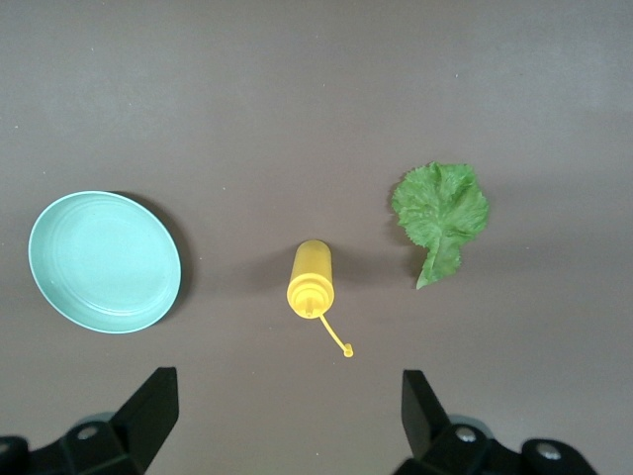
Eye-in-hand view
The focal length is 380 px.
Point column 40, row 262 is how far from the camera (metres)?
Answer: It's roughly 0.502 metres from the lens.
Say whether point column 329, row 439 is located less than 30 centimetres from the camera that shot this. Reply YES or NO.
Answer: NO.
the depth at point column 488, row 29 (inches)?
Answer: 17.2 inches or so.
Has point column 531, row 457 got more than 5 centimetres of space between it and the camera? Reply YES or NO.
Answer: YES.
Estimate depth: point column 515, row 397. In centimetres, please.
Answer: 57.5 centimetres, roughly.
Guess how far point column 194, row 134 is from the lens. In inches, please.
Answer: 18.7 inches or so.
